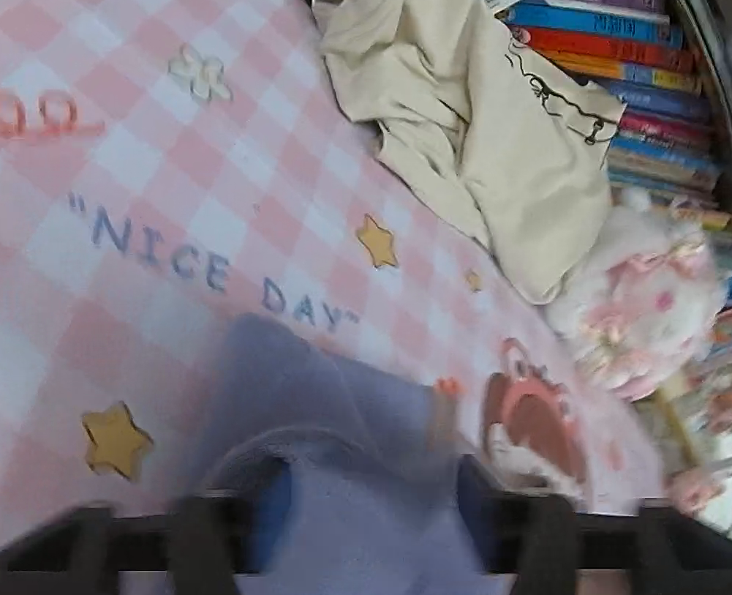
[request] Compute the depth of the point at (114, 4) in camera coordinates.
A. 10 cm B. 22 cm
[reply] B.
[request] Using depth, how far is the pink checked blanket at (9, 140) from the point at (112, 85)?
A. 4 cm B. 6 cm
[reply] B.
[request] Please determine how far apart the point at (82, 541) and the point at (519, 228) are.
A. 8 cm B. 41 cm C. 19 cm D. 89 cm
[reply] B.
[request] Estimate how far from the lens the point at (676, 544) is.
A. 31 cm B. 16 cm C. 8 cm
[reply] C.
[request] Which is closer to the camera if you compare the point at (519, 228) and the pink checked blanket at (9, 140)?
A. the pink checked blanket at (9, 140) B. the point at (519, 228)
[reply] A.
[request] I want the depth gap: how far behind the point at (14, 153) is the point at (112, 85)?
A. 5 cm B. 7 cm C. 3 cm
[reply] A.
